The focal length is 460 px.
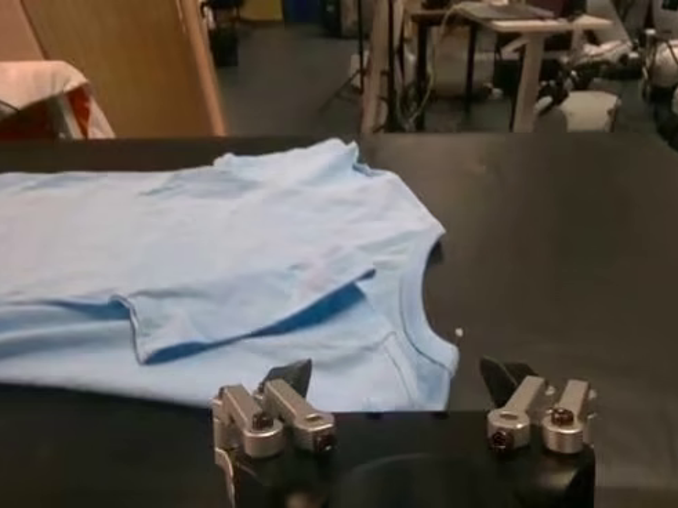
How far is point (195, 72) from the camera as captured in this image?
6.356 feet

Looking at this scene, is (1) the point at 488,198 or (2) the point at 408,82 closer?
(1) the point at 488,198

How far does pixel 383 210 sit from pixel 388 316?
15.2 cm

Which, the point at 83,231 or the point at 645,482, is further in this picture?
the point at 83,231

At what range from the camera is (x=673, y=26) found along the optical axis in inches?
54.31

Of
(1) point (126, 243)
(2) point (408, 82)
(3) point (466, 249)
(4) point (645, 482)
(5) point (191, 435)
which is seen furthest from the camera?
(2) point (408, 82)

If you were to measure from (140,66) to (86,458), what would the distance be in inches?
75.25

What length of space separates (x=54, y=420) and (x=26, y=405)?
0.03 meters

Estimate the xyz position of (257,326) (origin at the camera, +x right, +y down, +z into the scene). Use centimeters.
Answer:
(-5.5, 5.0, 31.5)

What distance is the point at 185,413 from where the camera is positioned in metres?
0.27

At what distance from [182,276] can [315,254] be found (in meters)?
0.11

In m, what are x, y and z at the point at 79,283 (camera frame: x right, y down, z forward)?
(-0.208, 0.024, 0.381)

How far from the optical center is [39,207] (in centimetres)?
50.1

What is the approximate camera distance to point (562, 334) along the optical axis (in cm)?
29.3

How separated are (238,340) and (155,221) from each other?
208 millimetres

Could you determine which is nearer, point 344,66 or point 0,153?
point 0,153

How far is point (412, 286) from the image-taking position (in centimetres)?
33.7

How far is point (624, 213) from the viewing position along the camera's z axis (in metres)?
0.41

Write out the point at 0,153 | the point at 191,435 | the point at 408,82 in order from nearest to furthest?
1. the point at 191,435
2. the point at 0,153
3. the point at 408,82

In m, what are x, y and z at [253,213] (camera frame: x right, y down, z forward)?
(-0.084, -0.040, 0.458)

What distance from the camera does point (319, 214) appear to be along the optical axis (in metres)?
0.45

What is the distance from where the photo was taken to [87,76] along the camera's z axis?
178.9 cm

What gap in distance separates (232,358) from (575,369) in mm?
217
